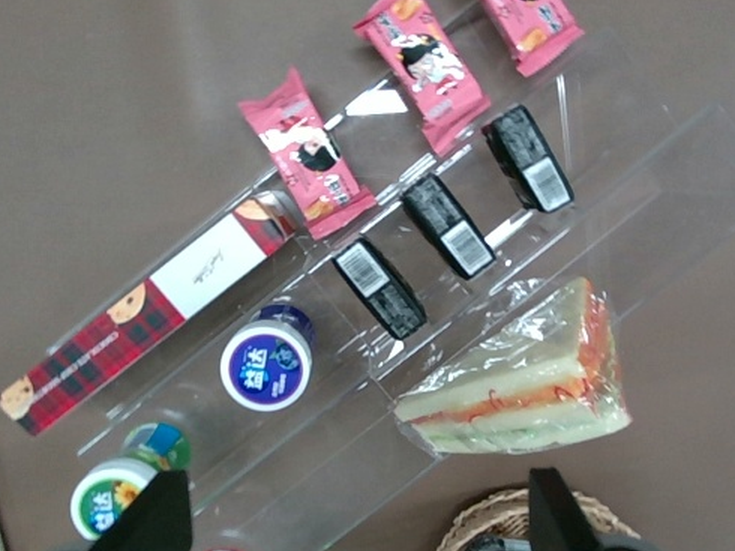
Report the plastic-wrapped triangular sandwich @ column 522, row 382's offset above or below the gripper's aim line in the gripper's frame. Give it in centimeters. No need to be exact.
down 2 centimeters

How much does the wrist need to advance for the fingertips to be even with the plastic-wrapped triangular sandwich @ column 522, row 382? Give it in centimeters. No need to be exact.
approximately 15 centimeters

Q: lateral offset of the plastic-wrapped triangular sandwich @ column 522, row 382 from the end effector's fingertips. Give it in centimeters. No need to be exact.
right 7 centimeters

